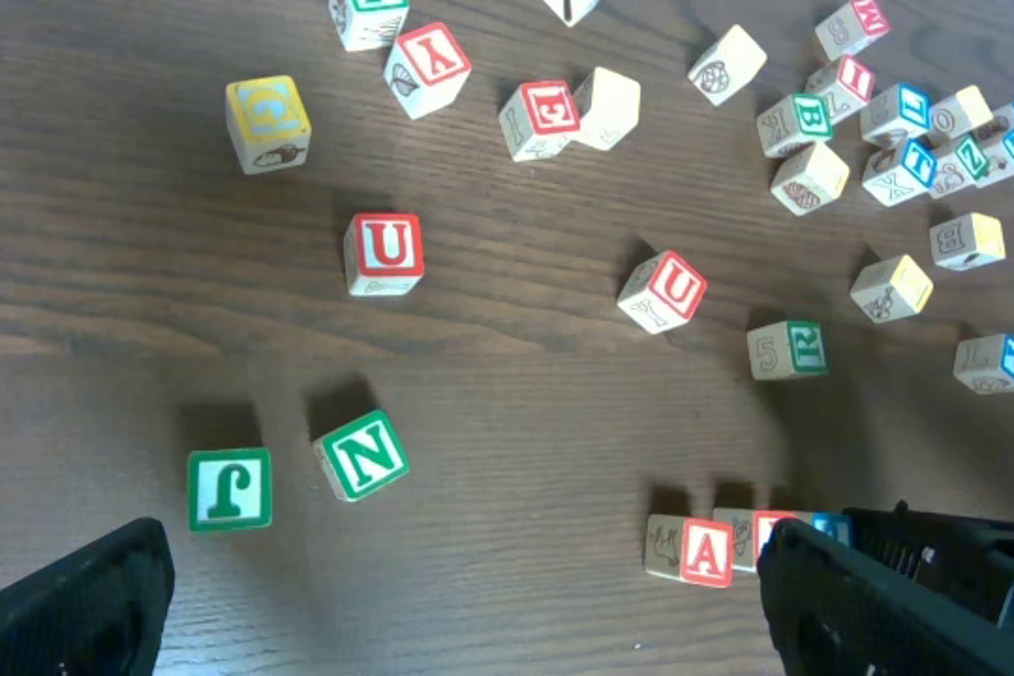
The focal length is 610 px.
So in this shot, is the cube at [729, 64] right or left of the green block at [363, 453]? right
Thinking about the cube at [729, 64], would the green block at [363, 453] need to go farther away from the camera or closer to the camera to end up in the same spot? farther
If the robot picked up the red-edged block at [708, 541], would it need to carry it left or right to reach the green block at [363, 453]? left
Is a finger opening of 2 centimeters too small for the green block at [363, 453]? yes
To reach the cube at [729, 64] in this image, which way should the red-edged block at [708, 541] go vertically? up
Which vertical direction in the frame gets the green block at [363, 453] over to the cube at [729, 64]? up
